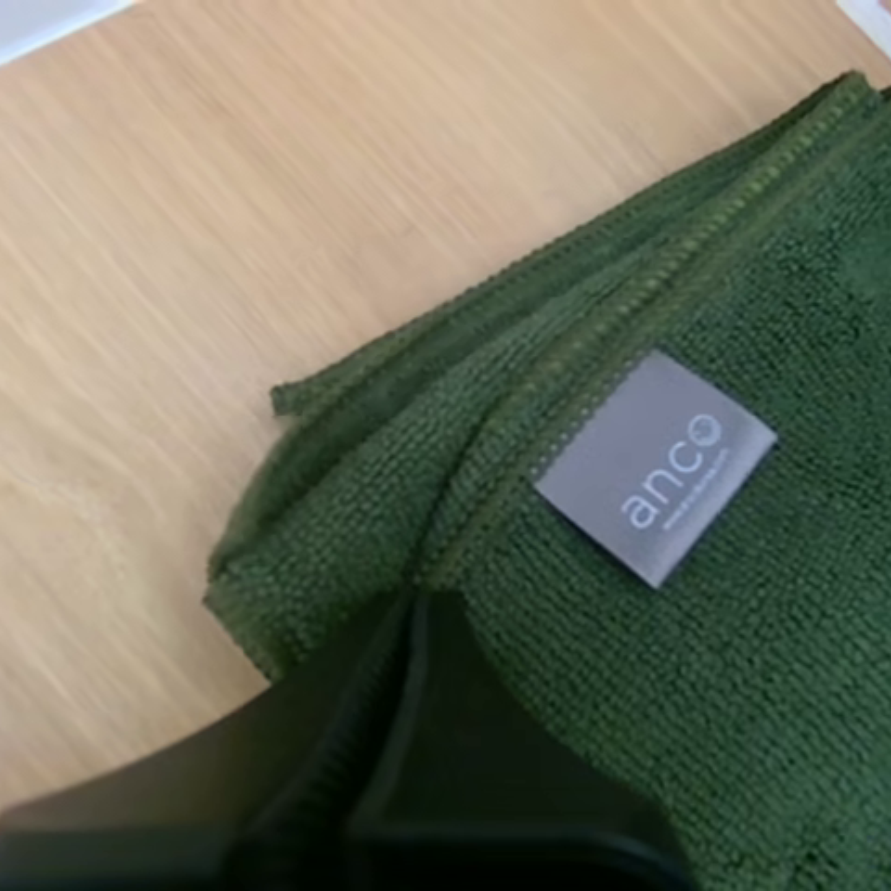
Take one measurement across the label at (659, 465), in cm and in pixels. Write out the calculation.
Actual span ≈ 2.7 cm
Edges: (595, 413), (717, 513)
Span in pixels = √((717 − 595)² + (513 − 413)²) = 158 px
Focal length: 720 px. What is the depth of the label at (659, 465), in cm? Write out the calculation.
Distance = focal length × actual span / span in pixels = 720 × 2.7 / 158 = 12.3 cm
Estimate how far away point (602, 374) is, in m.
0.127
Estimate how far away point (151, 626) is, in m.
0.118
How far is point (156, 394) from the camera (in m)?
0.128
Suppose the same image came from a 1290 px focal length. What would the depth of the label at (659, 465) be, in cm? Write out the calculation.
Distance = focal length × actual span / span in pixels = 1290 × 2.7 / 158 = 22.0 cm
